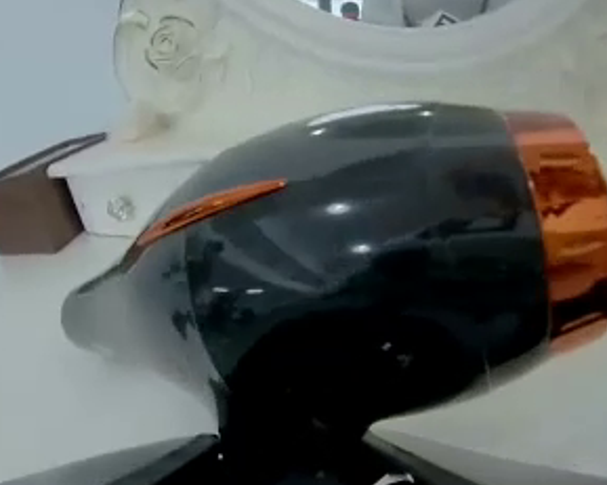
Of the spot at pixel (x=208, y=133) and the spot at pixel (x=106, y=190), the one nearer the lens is the spot at pixel (x=106, y=190).
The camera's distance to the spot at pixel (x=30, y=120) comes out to 39.7 cm.
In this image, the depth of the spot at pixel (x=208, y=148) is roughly 27.5 cm.
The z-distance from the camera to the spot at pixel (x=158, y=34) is 30.3 cm.
